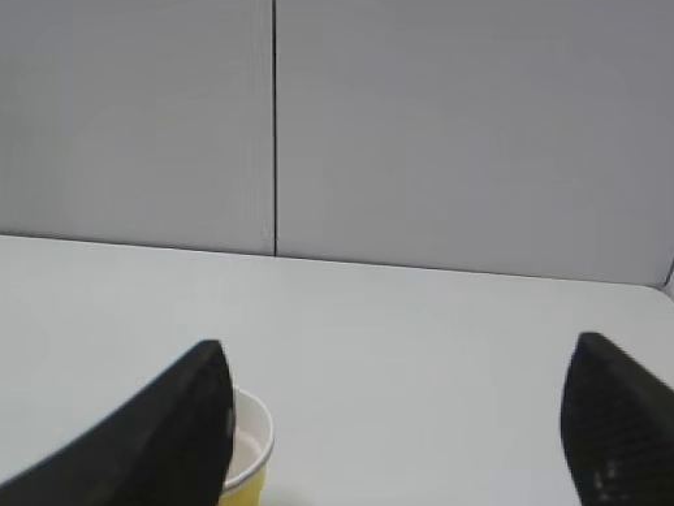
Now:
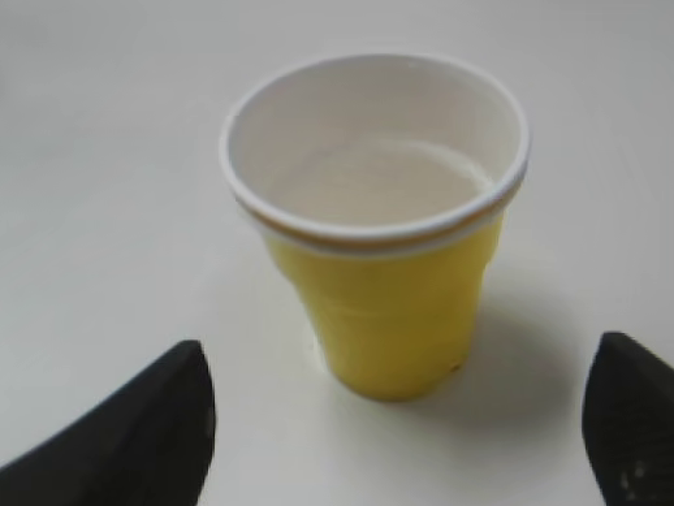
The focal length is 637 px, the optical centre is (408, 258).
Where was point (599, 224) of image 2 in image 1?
[330, 452]
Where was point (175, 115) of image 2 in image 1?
[39, 402]
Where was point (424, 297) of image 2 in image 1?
out of view
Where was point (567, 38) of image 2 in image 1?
[313, 326]
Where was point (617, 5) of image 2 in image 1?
[344, 301]
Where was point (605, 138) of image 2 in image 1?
[335, 395]
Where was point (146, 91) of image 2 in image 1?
[13, 385]
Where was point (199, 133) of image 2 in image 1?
[60, 415]
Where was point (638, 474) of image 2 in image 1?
on the gripper
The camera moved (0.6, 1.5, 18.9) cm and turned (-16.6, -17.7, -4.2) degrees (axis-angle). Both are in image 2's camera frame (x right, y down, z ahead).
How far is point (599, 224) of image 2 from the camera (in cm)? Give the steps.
In image 1: (330, 452)
Lens distortion: small
With the camera's turn undone = (330, 452) rotated by (16.6, 17.7, 4.2) degrees = (522, 263)
Shift in x = 522 - 599 = -77 px
Pixels from centre = 522 - 408 = 114 px
Depth = (focal length · move right - pixels from centre · move ahead) / shift = (637 · 0.6 - 114 · 18.9) / (-77) = (382.2 - 2154.6) / (-77) = -1772.4 / (-77) = 23.0 cm
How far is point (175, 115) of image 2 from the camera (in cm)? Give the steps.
In image 1: (39, 402)
Lens distortion: small
With the camera's turn undone = (39, 402) rotated by (16.6, 17.7, 4.2) degrees = (271, 191)
Shift in x = 271 - 175 = 96 px
Pixels from centre = 271 - 408 = -137 px
Depth = (focal length · move right - pixels from centre · move ahead) / shift = (637 · 0.6 - (-137) · 18.9) / 96 = (382.2 - (-2589.3)) / 96 = 2971.5 / 96 = 31.0 cm
